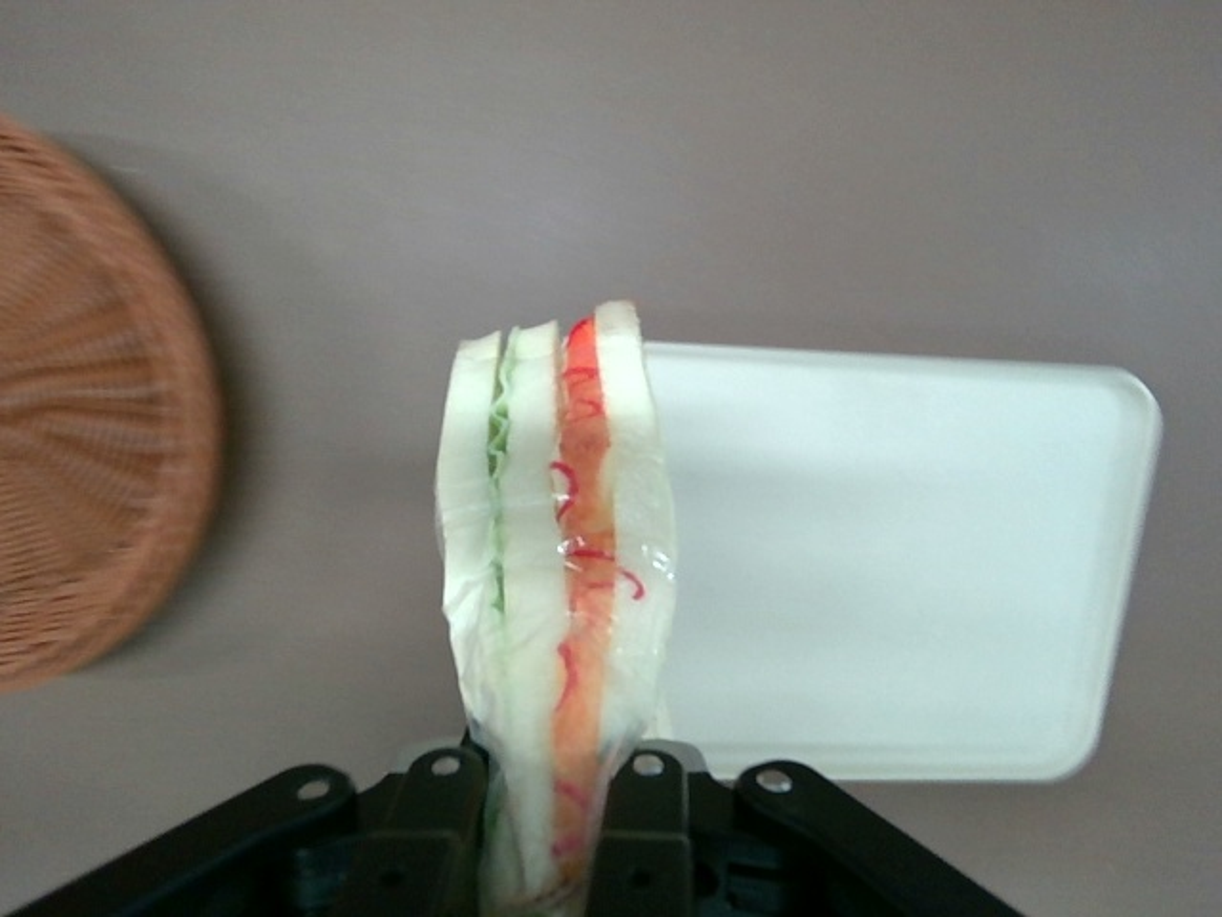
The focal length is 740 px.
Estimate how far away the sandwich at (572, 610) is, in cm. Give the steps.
Physical size ≈ 4.1 cm
Endpoints: (446, 618), (674, 604)
Apparent size = √((674 - 446)² + (618 - 604)²) = 228 px
Distance from the camera = focal length × physical size / apparent size = 740 × 4.1 / 228 = 13.3 cm
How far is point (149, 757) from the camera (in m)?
0.442
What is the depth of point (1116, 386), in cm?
43.8
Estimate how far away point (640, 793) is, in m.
0.109
